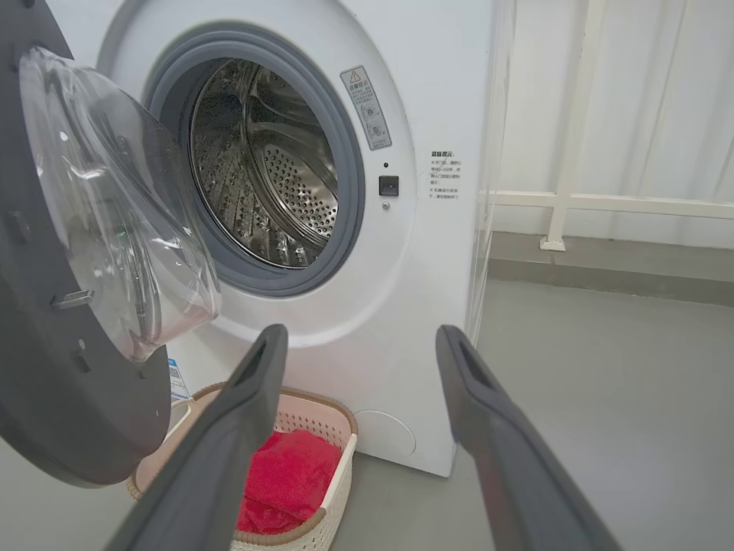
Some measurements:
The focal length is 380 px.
Q: distance between the spot at pixel x=355, y=142 and the spot at pixel x=313, y=136? [cm] They're about 42.4 centimetres apart.
Estimate, in the real 3D scene, the distance from the spot at pixel x=45, y=236 to the spot at pixel x=306, y=471. [cm] About 41.4 centimetres apart.
Which object lies further away from the lens, the spot at pixel x=355, y=142 or the spot at pixel x=504, y=360? Looks like the spot at pixel x=504, y=360.
Let me know whether the spot at pixel x=387, y=190 is farther from the camera than 17 centimetres. Yes
Where along the depth axis is the spot at pixel x=45, y=236, counting from the camera? [cm] About 21.4 centimetres from the camera.
